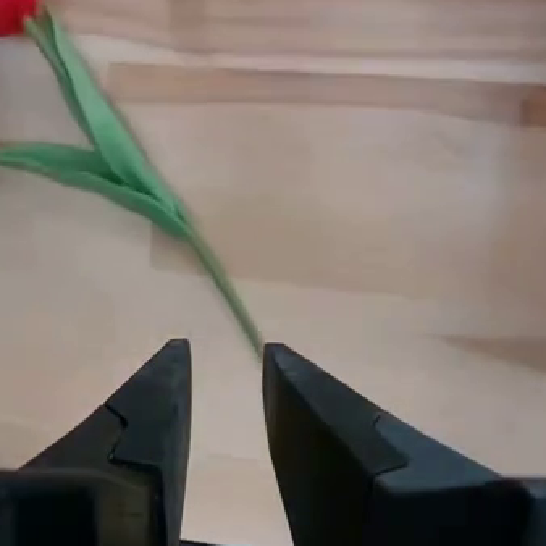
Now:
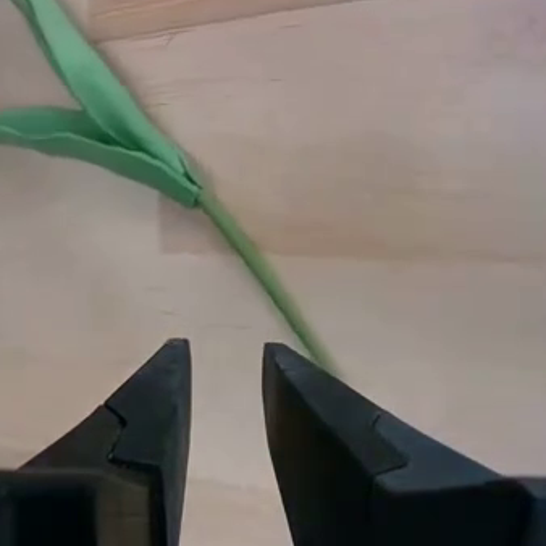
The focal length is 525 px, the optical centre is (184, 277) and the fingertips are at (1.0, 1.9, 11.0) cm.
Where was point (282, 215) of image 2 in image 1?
[246, 250]
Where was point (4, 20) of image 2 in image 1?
[33, 72]
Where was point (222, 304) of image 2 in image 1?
[194, 314]
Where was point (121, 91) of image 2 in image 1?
[132, 145]
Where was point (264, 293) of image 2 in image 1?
[228, 307]
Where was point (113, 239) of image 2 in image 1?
[111, 257]
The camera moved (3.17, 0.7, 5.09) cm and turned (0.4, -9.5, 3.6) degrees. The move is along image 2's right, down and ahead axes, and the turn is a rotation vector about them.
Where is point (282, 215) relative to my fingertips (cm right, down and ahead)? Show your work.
Same point in image 1: (246, 250)
Lens distortion: small
Without the rotation = (246, 250) rotated by (-0.4, 9.5, -3.6) degrees = (335, 246)
Parallax in x = 335 − 282 = 53 px
Pixels from centre = 335 − 184 = 151 px
Depth = (focal length × move right − pixels from centre × move ahead) / parallax = (525 × 3.17 − 151 × 5.09) / 53 = (1664.25 − 768.59) / 53 = 895.66 / 53 = 16.9 cm
Right of the camera = (x − centre x) × depth / focal length = (282 − 184) × 16.9 / 525 = 3.2 cm
Down from the camera = (y − centre y) × depth / focal length = (215 − 277) × 16.9 / 525 = -2.0 cm
From the fingertips = (right, down, depth) − fingertips = (3.2, -2.0, 16.9) − (1.0, 1.9, 11.0) = (2.2, -3.9, 5.9) cm
Would closing now pinch that exact spot? no
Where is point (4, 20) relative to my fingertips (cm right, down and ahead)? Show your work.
Same point in image 1: (33, 72)
Lens distortion: small
Without the rotation = (33, 72) rotated by (-0.4, 9.5, -3.6) degrees = (112, 90)
Parallax in x = 112 − 4 = 108 px
Pixels from centre = 112 − 184 = -72 px
Depth = (focal length × move right − pixels from centre × move ahead) / parallax = (525 × 3.17 − (-72) × 5.09) / 108 = (1664.25 − (-366.48)) / 108 = 2030.73 / 108 = 18.8 cm
Right of the camera = (x − centre x) × depth / focal length = (4 − 184) × 18.8 / 525 = -6.4 cm
Down from the camera = (y − centre y) × depth / focal length = (20 − 277) × 18.8 / 525 = -9.2 cm
From the fingertips = (right, down, depth) − fingertips = (-6.4, -9.2, 18.8) − (1.0, 1.9, 11.0) = (-7.4, -11.1, 7.8) cm
Would closing now pinch that exact spot? no
